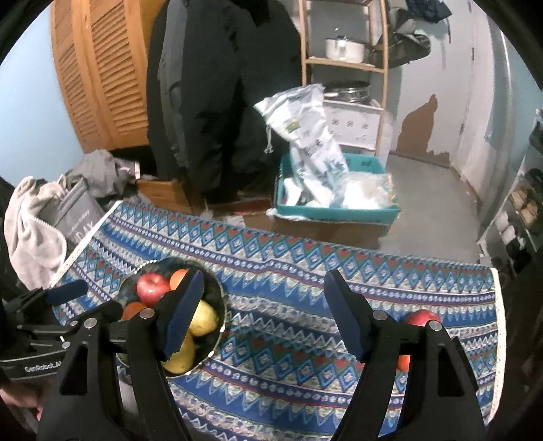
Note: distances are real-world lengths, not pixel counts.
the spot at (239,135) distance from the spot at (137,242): 44.8 centimetres.
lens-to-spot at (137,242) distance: 47.8 centimetres.
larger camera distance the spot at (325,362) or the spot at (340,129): The spot at (340,129).
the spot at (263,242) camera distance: 43.3 centimetres.
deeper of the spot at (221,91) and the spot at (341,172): The spot at (341,172).
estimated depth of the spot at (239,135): 64.0 centimetres.
